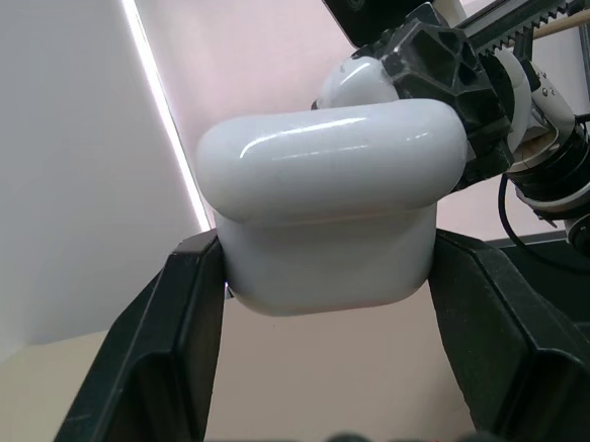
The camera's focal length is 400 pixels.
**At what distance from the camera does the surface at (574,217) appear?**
Approximately 11.0 in.

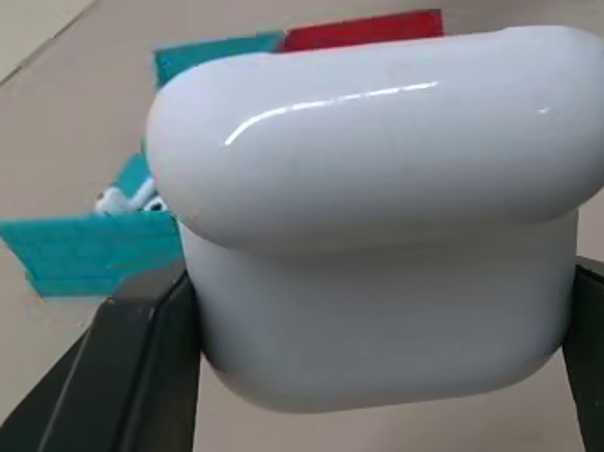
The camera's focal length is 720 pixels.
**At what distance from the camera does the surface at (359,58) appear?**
Approximately 2.9 in.

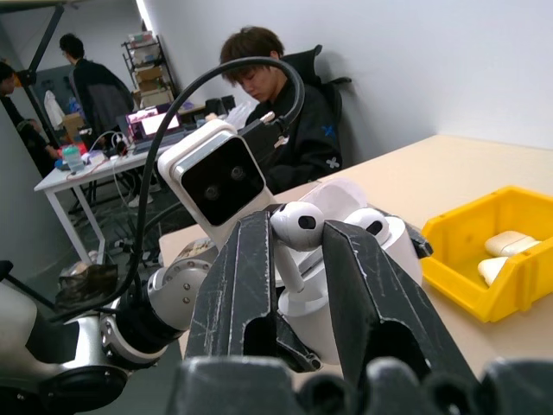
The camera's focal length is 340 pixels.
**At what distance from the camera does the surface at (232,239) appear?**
Approximately 3.1 in.

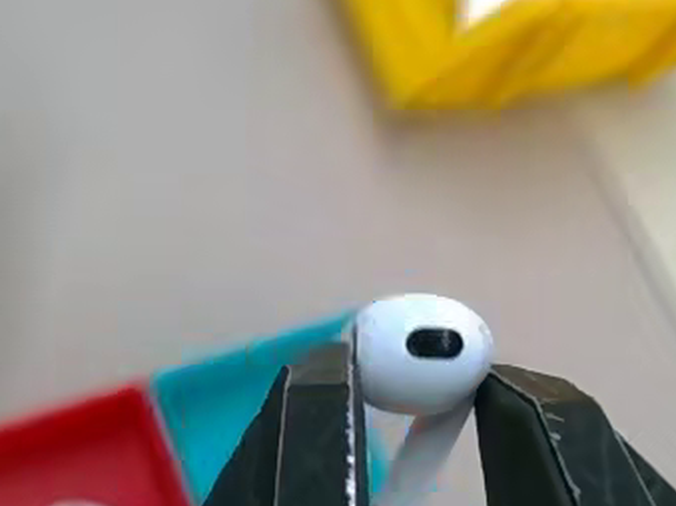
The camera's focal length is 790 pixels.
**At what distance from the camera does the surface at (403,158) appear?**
Approximately 12.4 in.

